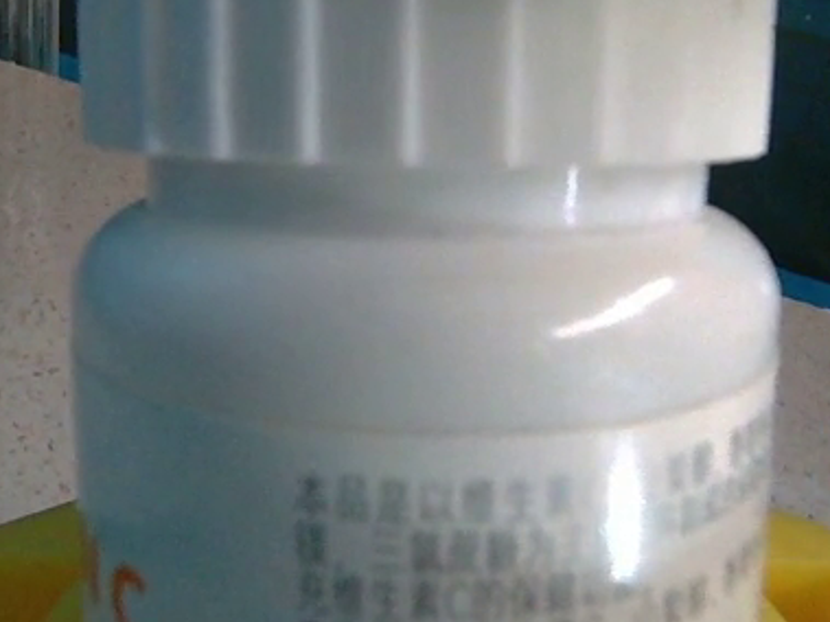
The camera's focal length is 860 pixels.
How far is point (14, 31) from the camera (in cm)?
70.7
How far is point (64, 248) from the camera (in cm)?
47.6
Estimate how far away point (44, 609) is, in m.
0.073
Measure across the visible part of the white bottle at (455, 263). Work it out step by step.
Actual size ≈ 4.7 cm
Opposite edges: (84, 263), (767, 263)
Size in the image = 767 − 84 = 683 px
